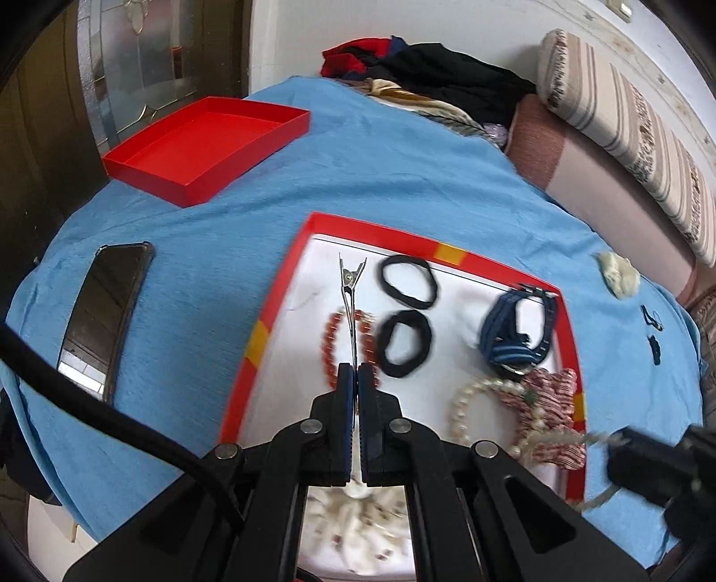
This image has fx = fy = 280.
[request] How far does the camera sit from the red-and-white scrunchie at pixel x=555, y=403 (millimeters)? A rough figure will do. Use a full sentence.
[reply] The camera is 153 mm from the red-and-white scrunchie at pixel x=555, y=403.
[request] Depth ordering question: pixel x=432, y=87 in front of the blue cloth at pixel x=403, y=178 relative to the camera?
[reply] no
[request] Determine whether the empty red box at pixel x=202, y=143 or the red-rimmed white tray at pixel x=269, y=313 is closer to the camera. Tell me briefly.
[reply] The red-rimmed white tray is in front.
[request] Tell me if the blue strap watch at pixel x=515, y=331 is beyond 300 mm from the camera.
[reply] no
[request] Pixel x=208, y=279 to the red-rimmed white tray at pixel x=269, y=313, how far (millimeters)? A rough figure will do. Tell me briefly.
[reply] 74 mm
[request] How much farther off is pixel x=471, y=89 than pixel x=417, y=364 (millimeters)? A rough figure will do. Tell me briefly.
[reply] The gap is 270 mm.
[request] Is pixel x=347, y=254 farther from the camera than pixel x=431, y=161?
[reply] no
